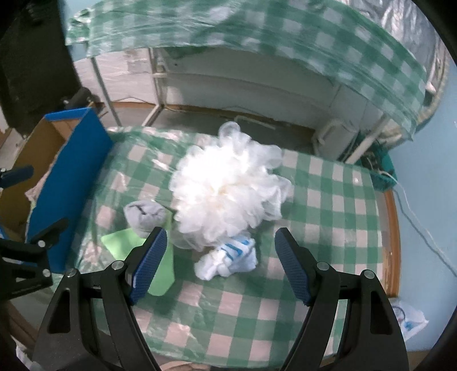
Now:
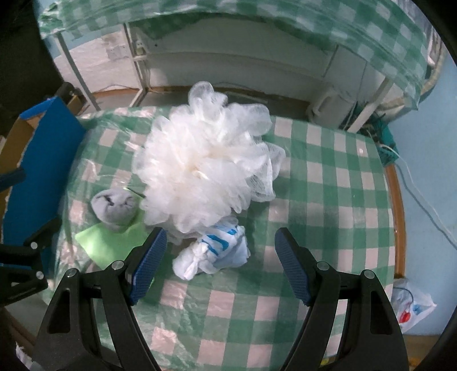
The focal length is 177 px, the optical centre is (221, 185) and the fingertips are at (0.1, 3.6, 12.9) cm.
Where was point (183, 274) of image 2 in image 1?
[204, 276]
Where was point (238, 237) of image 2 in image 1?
[250, 247]
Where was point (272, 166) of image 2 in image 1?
[281, 194]
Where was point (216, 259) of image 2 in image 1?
[231, 263]
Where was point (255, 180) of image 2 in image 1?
[266, 204]
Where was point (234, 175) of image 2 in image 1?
[253, 199]
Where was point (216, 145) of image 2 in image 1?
[241, 175]
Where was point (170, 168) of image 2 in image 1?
[206, 190]
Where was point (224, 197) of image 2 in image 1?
[243, 215]
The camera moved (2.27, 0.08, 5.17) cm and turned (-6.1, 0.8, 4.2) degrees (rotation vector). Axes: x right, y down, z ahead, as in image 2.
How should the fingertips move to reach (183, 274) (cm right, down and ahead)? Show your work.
In image 1: (204, 276)
Lens distortion: too large to triangulate
Depth by eye: about 17.2 cm
Right of the camera: about -4.1 cm
Down from the camera: about 9.8 cm
Offset = (right, down, depth) - fingertips = (-4.1, 9.8, 17.2) - (0.1, 3.6, 12.9) = (-4.2, 6.2, 4.3) cm
Between the fingers? no
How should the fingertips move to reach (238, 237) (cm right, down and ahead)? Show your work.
In image 1: (250, 247)
Lens distortion: too large to triangulate
Depth by eye: about 18.5 cm
Right of the camera: about 1.9 cm
Down from the camera: about 5.7 cm
Offset = (right, down, depth) - fingertips = (1.9, 5.7, 18.5) - (0.1, 3.6, 12.9) = (1.8, 2.1, 5.6) cm
Between the fingers? no
